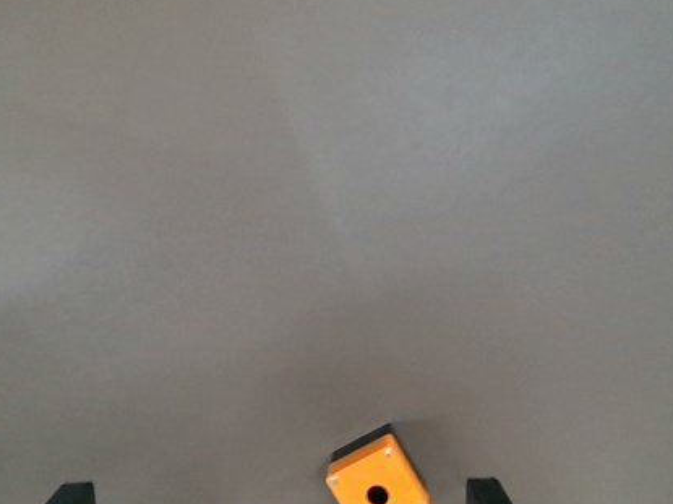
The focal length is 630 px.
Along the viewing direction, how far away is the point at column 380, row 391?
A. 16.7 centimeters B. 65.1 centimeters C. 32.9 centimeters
B. 65.1 centimeters
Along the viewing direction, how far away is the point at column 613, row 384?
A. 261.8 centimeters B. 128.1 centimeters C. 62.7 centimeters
C. 62.7 centimeters
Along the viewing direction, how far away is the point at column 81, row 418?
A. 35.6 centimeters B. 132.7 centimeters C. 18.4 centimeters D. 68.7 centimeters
D. 68.7 centimeters
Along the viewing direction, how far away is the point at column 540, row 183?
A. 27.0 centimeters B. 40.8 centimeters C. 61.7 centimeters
C. 61.7 centimeters
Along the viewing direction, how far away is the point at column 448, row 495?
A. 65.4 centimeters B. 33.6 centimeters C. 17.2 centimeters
A. 65.4 centimeters
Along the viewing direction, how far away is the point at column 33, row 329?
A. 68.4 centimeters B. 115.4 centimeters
A. 68.4 centimeters
